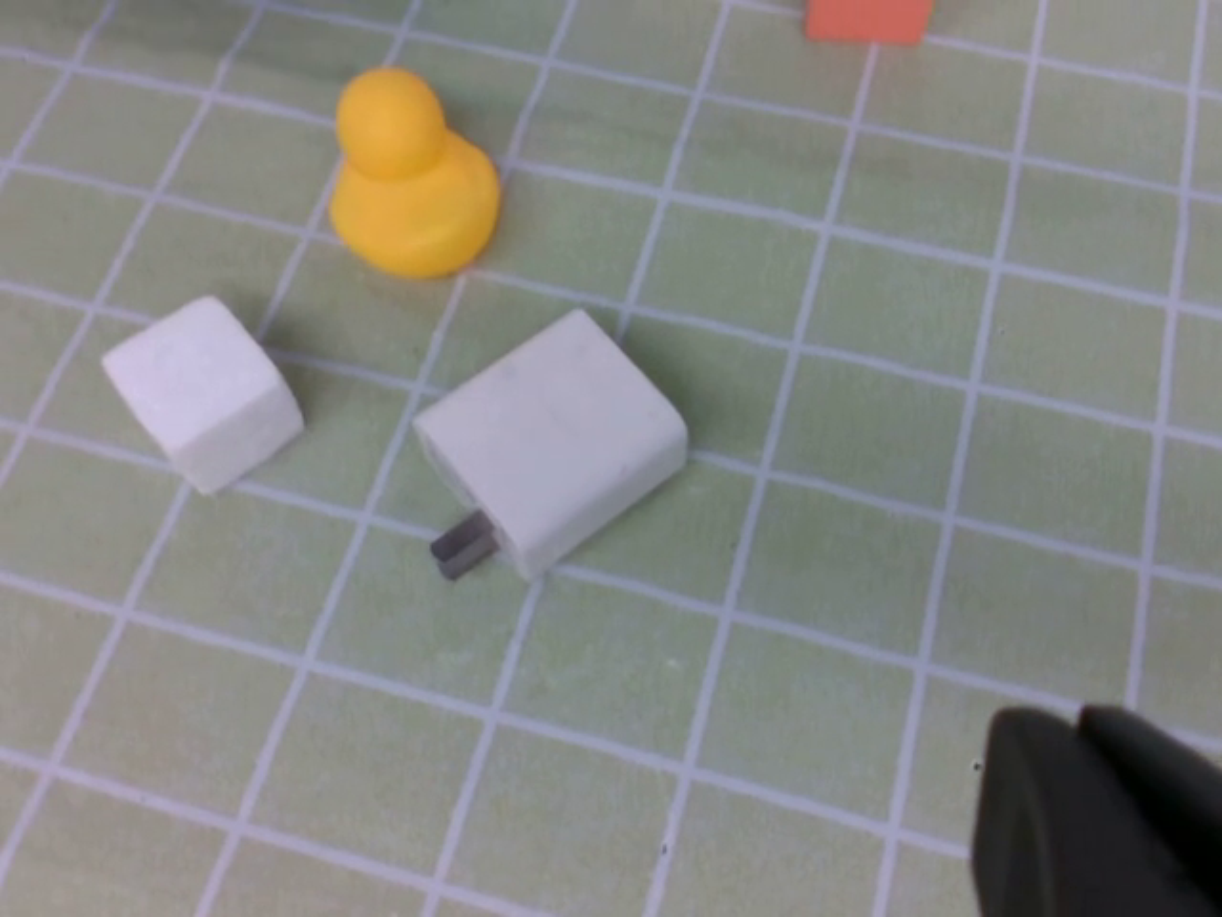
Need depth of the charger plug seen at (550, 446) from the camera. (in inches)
11.2 inches.
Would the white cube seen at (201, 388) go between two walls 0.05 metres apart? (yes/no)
Yes.
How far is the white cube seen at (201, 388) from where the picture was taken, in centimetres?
29.4 centimetres.
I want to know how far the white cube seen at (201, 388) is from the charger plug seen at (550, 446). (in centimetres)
9.0 centimetres.
